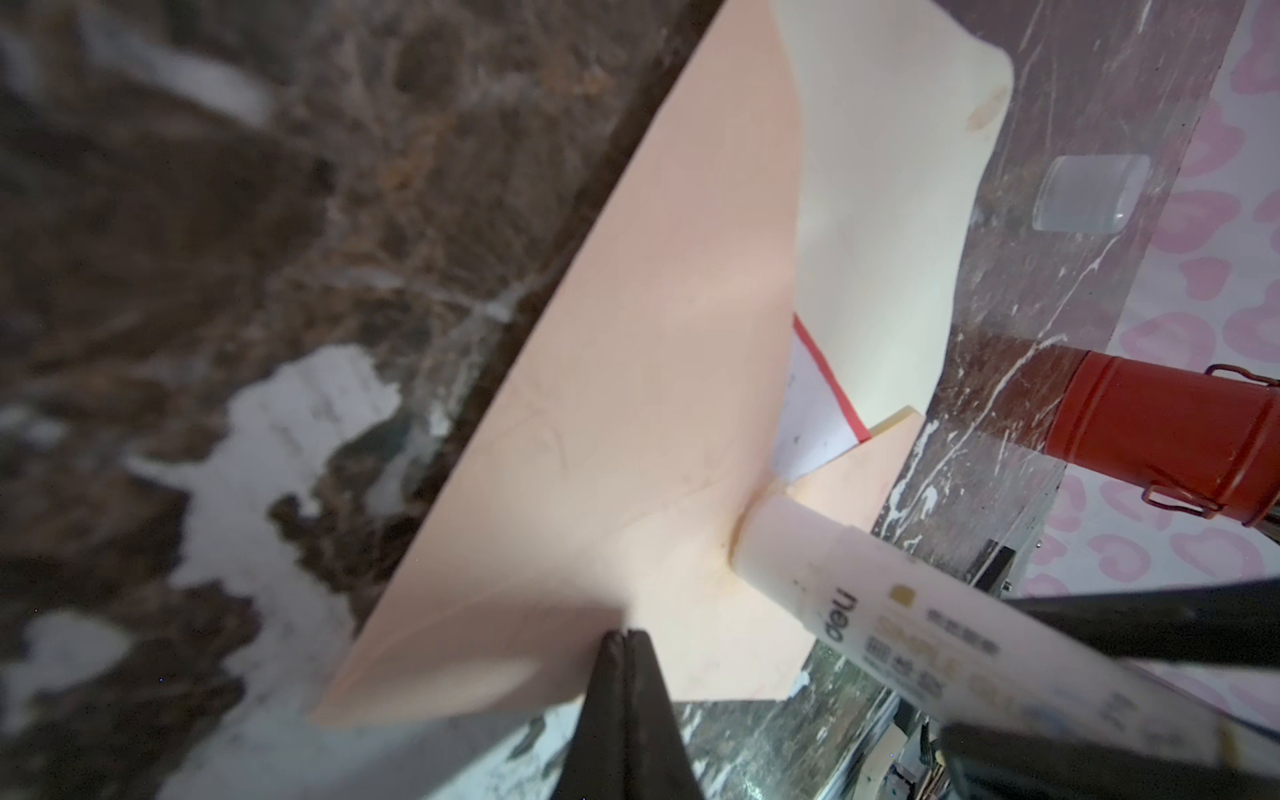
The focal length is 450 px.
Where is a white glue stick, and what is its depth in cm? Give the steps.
Pixel: (984, 668)
Opposite edges: (974, 723), (1028, 616)
Size in pixels = √((1028 - 974)² + (723 - 616)²) = 120 px
Actual size ≈ 2.0 cm
Depth = focal length · actual size / size in pixels = 450 · 2.0 / 120 = 7.5 cm
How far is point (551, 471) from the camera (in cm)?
7.1
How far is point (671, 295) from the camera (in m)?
0.074
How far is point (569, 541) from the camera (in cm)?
7.7
